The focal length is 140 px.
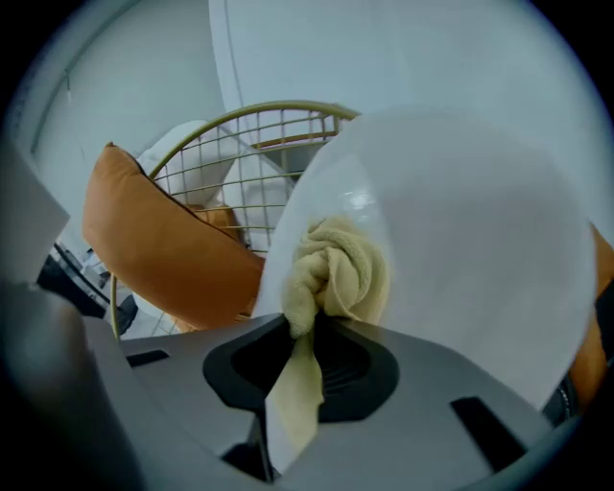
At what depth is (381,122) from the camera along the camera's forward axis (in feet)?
0.311

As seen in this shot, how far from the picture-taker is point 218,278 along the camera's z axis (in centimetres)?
17.8

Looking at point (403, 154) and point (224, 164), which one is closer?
point (403, 154)

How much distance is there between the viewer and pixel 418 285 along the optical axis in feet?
0.267

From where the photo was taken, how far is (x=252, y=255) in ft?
0.712

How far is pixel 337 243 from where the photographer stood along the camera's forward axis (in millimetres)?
111

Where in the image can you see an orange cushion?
(164,241)

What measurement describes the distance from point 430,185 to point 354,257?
7.4 cm

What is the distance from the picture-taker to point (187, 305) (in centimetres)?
16.4

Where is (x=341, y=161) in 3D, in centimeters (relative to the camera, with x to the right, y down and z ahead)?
(3.1, -7.6, 12.3)

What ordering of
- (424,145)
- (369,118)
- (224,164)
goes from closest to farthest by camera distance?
(424,145), (369,118), (224,164)

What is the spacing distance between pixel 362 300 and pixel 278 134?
0.968m

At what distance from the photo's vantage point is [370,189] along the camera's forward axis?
105 mm

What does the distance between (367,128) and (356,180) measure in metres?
0.053

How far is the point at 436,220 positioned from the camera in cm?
7.4

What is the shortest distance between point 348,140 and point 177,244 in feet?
0.757

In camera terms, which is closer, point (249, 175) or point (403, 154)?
point (403, 154)

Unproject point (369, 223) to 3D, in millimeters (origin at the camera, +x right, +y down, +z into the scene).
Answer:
(48, -15, 107)
